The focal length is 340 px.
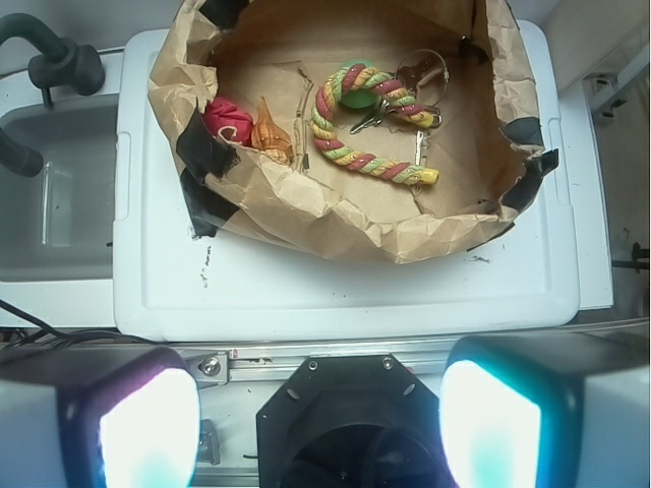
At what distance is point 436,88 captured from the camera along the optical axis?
11.90 inches

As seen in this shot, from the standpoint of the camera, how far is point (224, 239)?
0.300 metres

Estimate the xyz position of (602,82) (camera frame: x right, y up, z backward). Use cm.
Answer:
(29.3, 16.6, -29.9)

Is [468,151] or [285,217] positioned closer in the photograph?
[285,217]

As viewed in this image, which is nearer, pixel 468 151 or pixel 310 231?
pixel 310 231

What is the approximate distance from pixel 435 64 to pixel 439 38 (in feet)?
0.083

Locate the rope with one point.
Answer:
(377, 163)

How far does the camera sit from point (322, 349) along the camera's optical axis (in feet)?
0.960

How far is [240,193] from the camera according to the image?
20.9 cm

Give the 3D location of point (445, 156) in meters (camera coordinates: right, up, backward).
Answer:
(0.123, 0.085, -0.301)

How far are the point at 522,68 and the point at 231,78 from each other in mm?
242

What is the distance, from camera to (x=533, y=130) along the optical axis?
19.6 centimetres

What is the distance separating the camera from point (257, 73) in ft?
1.028

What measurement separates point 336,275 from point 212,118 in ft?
0.540

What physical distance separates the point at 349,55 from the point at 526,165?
0.200 meters

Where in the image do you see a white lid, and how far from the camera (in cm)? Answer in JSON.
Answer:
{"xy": [337, 290], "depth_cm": 29.4}

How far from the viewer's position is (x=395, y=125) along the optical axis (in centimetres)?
30.3

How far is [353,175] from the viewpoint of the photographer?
0.989 feet
